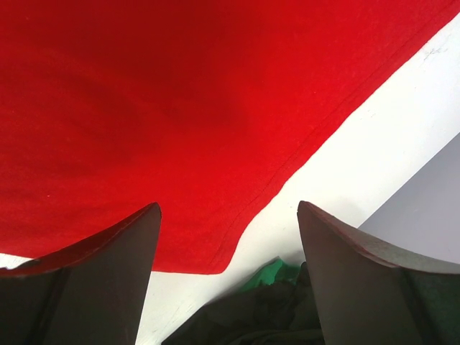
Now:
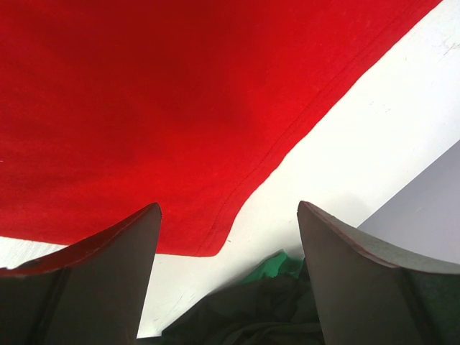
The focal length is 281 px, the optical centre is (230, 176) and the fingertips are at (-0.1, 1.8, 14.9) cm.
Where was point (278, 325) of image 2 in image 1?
[276, 332]
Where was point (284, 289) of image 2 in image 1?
[282, 296]
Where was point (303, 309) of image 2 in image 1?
[300, 316]
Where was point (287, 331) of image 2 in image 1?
[285, 339]
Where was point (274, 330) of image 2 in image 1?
[272, 338]
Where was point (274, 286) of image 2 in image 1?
[272, 293]
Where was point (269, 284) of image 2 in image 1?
[266, 291]
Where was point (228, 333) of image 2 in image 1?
[227, 342]
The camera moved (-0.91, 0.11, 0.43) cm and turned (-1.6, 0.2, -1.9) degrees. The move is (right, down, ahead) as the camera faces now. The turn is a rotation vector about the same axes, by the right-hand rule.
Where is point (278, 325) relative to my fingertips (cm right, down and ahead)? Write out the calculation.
In image 1: (276, 332)
Lens distortion: small
Without the rotation = (276, 332) rotated by (1.6, -0.2, 1.9) degrees = (269, 323)
Shift in x = 269 - 278 = -9 px, too small to triangulate
Estimated depth ≈ 31.2 cm
Right of the camera ≈ 5.3 cm
Down from the camera ≈ 16.7 cm
Offset = (right, down, depth) - fingertips = (5.3, 16.7, 31.2) - (-0.1, 1.8, 14.9) = (5.4, 14.9, 16.3) cm
Between the fingers? no
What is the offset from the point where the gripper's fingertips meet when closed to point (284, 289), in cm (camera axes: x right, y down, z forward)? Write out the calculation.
In image 1: (282, 296)
Lens distortion: small
Without the rotation = (282, 296) rotated by (1.6, -0.2, 1.9) degrees = (277, 288)
Shift in x = 277 - 284 = -7 px, too small to triangulate
Estimated depth ≈ 33.9 cm
Right of the camera = (x - centre x) · depth / focal length = (284 - 230) · 33.9 / 281 = 6.5 cm
Down from the camera = (y - centre y) · depth / focal length = (289 - 176) · 33.9 / 281 = 13.6 cm
Offset = (right, down, depth) - fingertips = (6.5, 13.6, 33.9) - (-0.1, 1.8, 14.9) = (6.6, 11.8, 19.0) cm
Between the fingers? no
